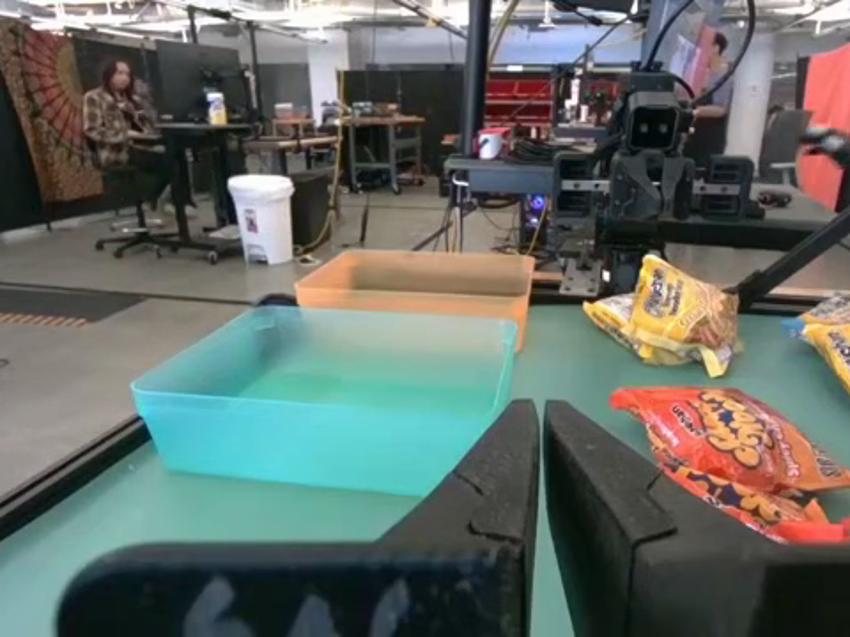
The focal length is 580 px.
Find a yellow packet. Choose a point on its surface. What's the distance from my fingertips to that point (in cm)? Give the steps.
Where the fingertips would meet: pixel (541, 424), depth ≈ 11.0 cm
Yellow packet: pixel (686, 312), depth ≈ 57.1 cm
Forward = object depth − fingertip depth = 57.1 − 11.0 = 46.1 cm
Right of the fingertips ≈ 18.7 cm
Down from the fingertips ≈ -3.1 cm
Straight-line distance = √(forward² + right² + down²) = √(46.1² + 18.7² + (-3.1)²) = 49.8 cm
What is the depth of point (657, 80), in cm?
58.1
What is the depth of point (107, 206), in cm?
532.3
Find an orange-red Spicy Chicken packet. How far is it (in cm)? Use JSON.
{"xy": [714, 427], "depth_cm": 38.0}
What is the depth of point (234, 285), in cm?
373.3
